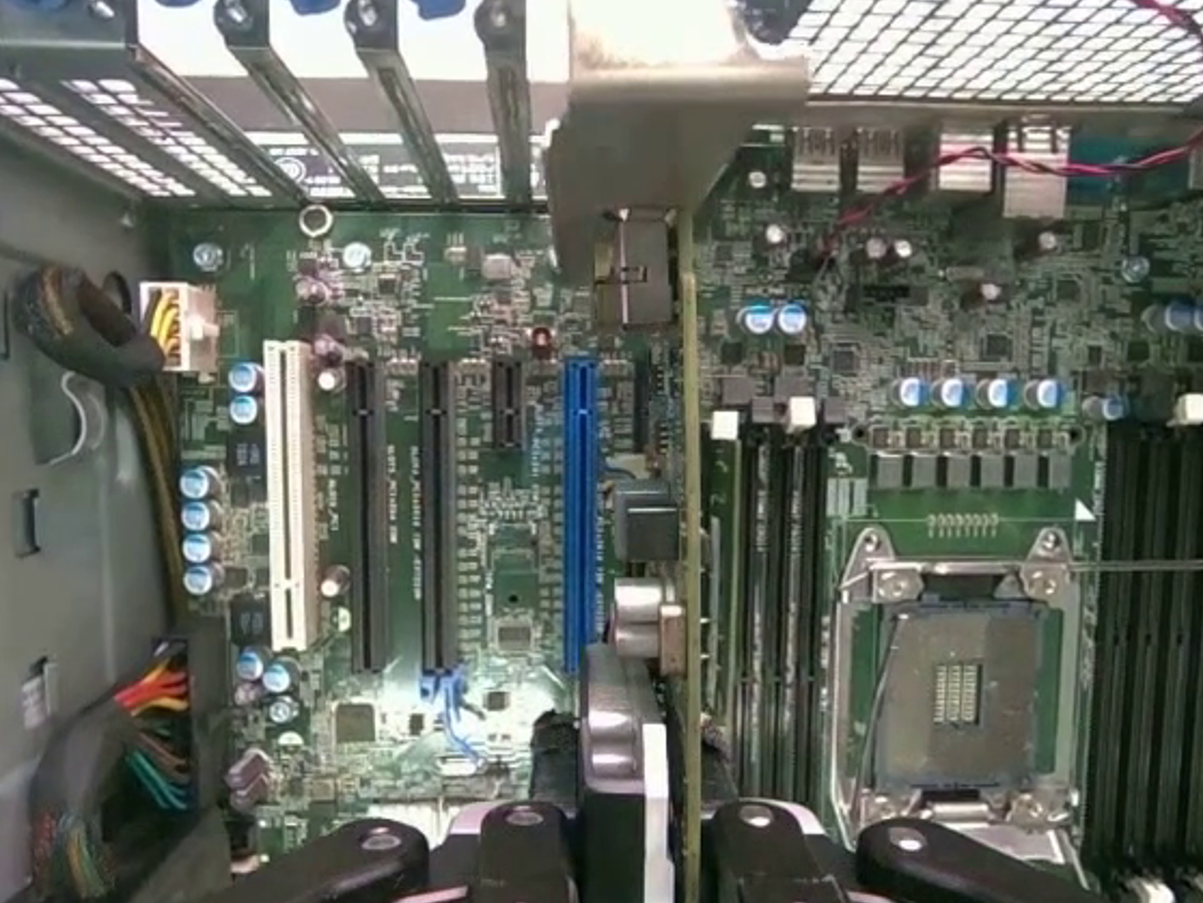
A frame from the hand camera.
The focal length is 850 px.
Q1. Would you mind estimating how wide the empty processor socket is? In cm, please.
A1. 4.7 centimetres.

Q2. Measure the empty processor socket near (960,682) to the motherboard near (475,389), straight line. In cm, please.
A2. 17.1 centimetres.

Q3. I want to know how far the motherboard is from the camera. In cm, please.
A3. 24.4 centimetres.

